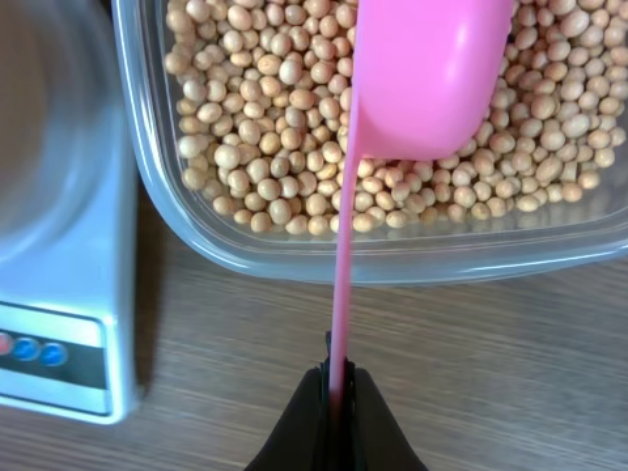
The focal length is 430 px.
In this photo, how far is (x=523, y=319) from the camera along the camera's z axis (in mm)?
183

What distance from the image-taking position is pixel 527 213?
17.0 centimetres

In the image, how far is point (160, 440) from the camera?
228 millimetres

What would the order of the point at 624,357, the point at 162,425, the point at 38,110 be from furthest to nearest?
the point at 162,425 > the point at 624,357 > the point at 38,110

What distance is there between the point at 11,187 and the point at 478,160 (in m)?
0.170

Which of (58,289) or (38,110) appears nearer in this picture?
(38,110)

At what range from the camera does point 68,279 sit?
19.2 centimetres

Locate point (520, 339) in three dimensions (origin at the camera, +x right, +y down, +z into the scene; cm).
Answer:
(9.3, 4.7, 18.5)

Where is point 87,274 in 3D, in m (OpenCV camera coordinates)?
(-0.098, 0.017, 0.190)

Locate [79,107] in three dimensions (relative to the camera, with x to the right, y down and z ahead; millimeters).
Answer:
(-88, -48, 164)

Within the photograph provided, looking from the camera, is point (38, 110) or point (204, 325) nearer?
point (38, 110)

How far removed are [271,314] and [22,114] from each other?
124 mm

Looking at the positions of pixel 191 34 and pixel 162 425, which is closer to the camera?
pixel 191 34

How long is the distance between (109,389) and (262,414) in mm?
74

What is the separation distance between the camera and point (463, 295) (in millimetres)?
186

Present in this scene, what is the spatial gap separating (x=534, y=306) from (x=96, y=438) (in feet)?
0.772

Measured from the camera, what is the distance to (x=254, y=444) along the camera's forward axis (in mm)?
218

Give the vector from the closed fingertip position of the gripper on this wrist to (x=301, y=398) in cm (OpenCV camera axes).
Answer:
(-0.8, -0.5, -1.8)

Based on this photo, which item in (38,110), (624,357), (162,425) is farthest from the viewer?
(162,425)

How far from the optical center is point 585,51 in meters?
0.148

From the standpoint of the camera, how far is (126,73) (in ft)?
0.527

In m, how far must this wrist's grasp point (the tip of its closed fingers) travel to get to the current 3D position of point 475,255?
0.095

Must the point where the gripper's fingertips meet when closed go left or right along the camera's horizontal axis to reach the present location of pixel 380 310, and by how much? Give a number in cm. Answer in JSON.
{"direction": "right", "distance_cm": 2.5}

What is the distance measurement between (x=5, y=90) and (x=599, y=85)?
204mm

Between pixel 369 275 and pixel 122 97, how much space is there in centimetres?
12.4

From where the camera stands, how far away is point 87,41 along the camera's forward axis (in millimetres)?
166

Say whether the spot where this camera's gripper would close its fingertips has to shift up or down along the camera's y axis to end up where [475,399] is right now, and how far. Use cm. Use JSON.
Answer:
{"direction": "down", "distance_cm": 4.2}
